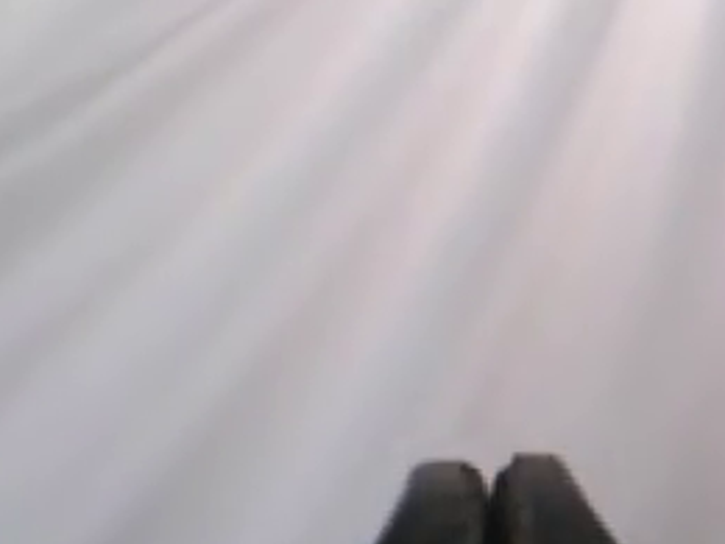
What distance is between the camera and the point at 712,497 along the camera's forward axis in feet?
3.976

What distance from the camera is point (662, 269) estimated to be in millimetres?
1226

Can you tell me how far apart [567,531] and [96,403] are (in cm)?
103.1

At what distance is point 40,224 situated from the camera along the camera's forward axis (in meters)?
1.117

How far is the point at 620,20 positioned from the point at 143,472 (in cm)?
58.8

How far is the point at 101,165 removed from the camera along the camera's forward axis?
1.135m

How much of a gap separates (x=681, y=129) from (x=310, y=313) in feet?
1.299

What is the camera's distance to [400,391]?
1.154 meters

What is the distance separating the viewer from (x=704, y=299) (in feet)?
4.041

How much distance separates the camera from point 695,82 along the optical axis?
1.274m

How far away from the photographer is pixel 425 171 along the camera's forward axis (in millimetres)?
1190

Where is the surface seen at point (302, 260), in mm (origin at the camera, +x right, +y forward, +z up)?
(-50, 1152, 9)

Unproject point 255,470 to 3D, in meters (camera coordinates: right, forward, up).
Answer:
(-0.086, 1.123, -0.160)

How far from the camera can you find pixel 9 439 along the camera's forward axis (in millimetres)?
1091

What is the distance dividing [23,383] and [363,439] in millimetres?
272

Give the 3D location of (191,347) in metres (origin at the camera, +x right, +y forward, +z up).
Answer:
(-0.137, 1.124, -0.061)

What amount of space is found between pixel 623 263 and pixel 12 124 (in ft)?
1.744

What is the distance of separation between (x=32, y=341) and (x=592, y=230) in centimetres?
48.5
